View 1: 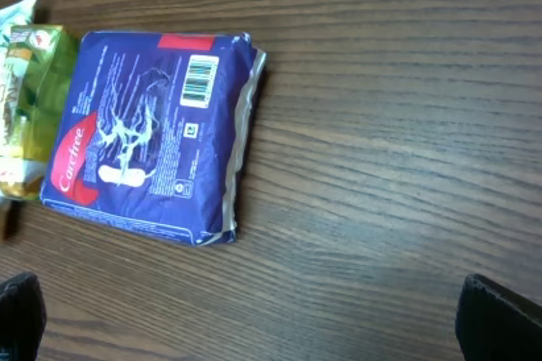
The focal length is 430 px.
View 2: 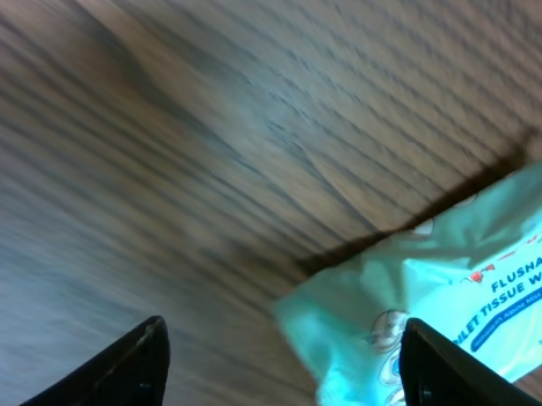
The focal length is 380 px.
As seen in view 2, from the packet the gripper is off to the left.
